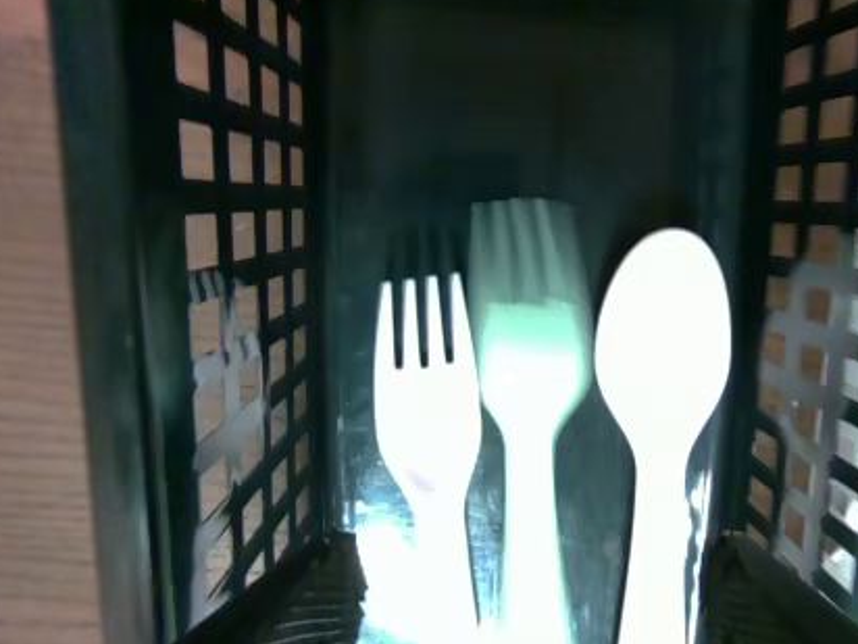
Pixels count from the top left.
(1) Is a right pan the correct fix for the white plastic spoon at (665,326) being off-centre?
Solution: Yes.
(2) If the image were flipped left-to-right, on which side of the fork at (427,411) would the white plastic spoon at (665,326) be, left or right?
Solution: Left.
